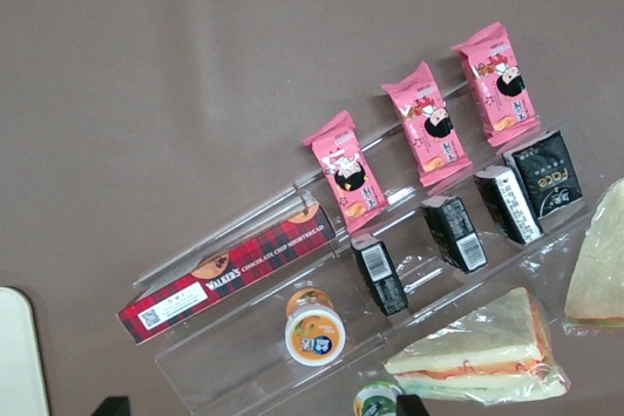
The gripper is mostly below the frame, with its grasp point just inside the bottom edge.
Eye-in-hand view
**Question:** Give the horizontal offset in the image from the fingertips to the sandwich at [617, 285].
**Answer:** Right by 27.6 cm.

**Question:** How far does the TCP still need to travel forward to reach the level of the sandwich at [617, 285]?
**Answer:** About 22.0 cm.

